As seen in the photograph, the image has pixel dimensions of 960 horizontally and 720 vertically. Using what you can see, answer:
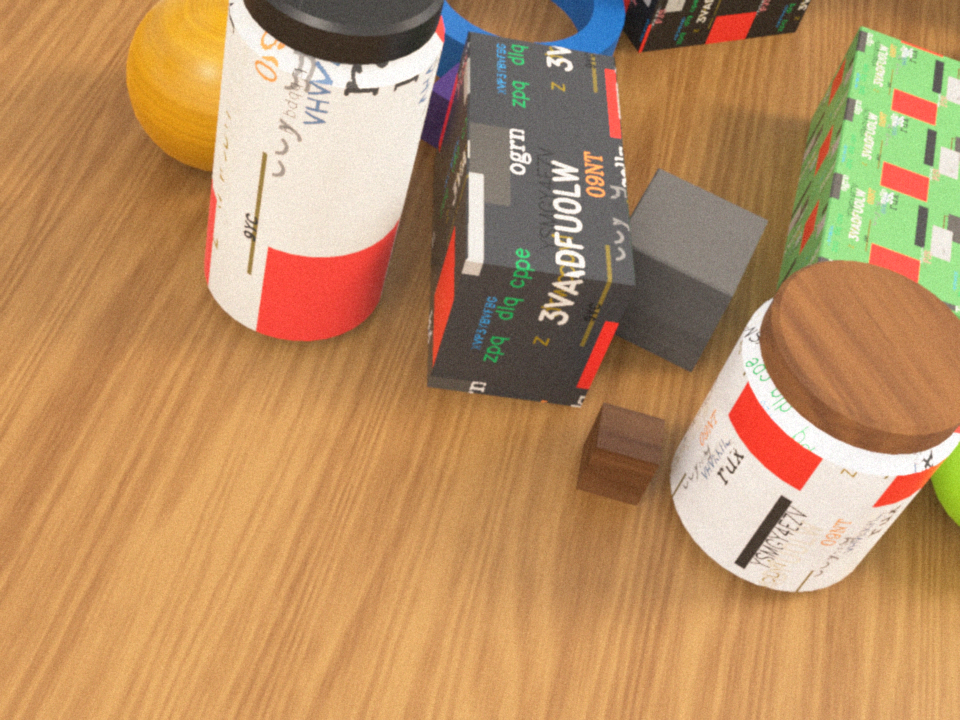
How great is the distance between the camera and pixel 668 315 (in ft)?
1.80

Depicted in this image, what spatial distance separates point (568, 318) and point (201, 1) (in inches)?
7.34

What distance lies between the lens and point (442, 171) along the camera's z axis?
0.57 meters

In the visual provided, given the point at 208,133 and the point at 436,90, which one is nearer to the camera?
the point at 208,133

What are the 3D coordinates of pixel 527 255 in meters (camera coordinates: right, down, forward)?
(0.016, -0.036, 0.484)

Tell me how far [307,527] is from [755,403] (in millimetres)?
157

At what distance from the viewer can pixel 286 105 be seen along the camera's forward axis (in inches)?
17.28

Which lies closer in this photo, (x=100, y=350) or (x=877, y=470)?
(x=877, y=470)

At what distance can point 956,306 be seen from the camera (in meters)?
0.54

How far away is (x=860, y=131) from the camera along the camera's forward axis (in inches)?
23.29

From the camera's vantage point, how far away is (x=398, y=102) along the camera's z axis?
0.45 m

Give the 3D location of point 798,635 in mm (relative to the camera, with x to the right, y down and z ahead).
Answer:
(113, 98, 499)

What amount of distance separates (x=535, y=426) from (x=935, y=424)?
0.504 feet

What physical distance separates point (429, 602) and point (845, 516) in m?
0.14

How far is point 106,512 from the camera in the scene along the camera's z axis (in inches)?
18.52

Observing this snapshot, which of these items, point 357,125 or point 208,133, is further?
point 208,133

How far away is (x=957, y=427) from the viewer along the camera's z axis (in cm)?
44.7

